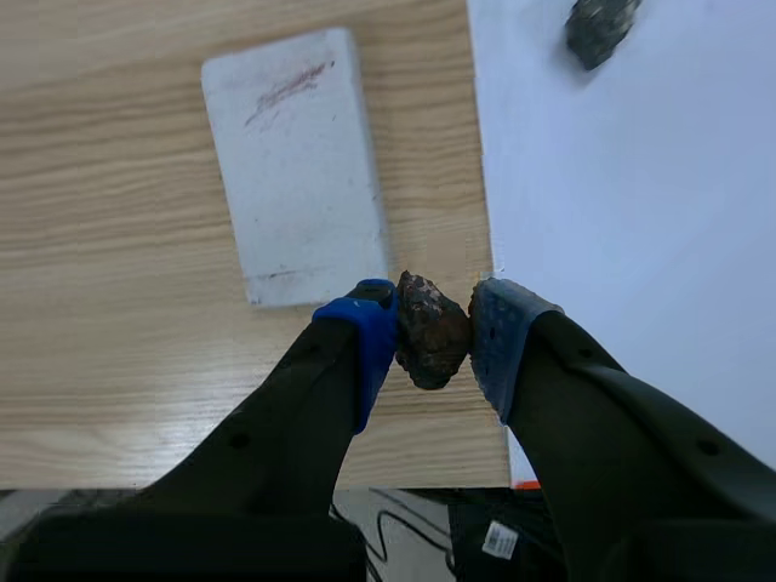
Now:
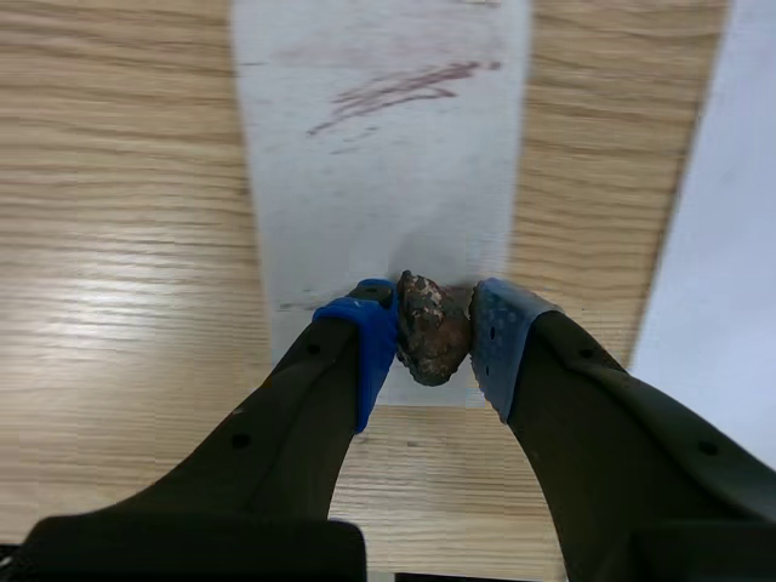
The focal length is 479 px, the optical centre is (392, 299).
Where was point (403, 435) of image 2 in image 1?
hidden
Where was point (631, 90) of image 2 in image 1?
[429, 66]
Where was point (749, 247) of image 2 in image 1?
[545, 152]
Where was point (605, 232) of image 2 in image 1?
[442, 159]
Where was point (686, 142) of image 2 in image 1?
[474, 90]
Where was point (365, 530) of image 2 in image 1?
hidden
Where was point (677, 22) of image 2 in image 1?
[443, 23]
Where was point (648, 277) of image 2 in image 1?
[481, 186]
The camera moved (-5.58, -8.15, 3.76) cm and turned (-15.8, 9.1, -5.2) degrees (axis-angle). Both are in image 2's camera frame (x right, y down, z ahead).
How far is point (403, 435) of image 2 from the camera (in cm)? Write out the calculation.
Match in image 1: hidden, so can't triangulate
Depth ≈ 15.4 cm
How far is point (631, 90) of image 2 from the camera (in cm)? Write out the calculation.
Match in image 1: (429, 66)
Lens distortion: small
With the camera's turn undone = (429, 66) rotated by (15.8, -9.1, 5.2) degrees = (384, -125)
Parallax in x = 384 - 631 = -247 px
Pixels from centre = 384 - 392 = -8 px
Depth = (focal length * move right - pixels from centre * move ahead) / parallax = (479 * (-5.58) - (-8) * 3.76) / (-247) = (-2672.82 - (-30.08)) / (-247) = -2642.74 / (-247) = 10.7 cm
